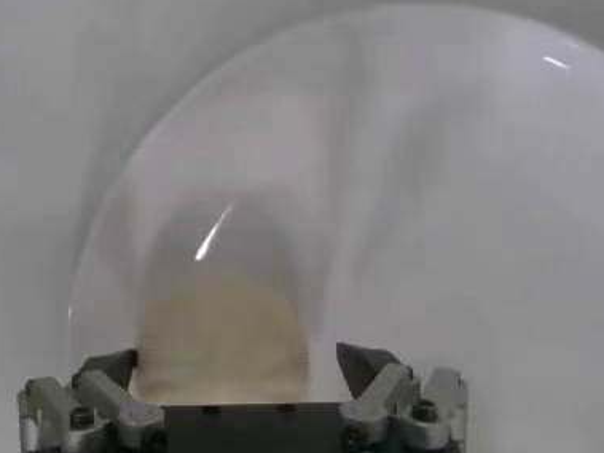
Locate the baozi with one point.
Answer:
(225,326)

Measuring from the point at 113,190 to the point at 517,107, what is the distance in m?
0.189

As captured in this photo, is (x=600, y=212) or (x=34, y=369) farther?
(x=600, y=212)

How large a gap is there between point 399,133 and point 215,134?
0.087m

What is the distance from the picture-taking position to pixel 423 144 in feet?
0.855

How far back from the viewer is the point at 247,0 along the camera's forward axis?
258 mm

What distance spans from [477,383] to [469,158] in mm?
108

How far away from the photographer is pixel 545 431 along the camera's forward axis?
270 mm

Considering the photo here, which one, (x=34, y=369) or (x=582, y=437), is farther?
(x=582, y=437)

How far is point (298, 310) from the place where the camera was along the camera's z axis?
25.5 centimetres

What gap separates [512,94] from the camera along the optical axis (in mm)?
259

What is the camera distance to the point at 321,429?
0.503ft

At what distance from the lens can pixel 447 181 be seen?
26.4 cm

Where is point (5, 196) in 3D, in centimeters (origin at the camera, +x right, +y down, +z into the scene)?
(-14.7, -1.5, 24.2)

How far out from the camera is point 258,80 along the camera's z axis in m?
0.236

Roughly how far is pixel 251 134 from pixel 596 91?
6.17 inches

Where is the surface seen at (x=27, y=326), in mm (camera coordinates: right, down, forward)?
(-136, 49, 242)
